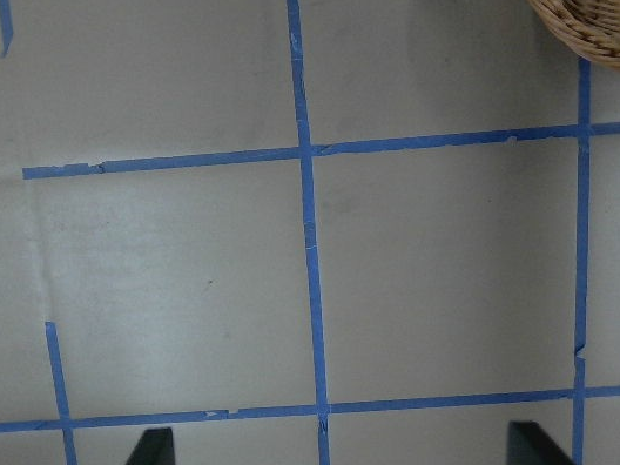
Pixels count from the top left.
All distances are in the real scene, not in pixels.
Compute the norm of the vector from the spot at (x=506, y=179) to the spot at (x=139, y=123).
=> 13 inches.
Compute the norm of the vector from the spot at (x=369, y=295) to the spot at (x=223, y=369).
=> 6 inches.
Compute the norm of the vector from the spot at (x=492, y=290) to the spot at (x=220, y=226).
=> 10 inches.
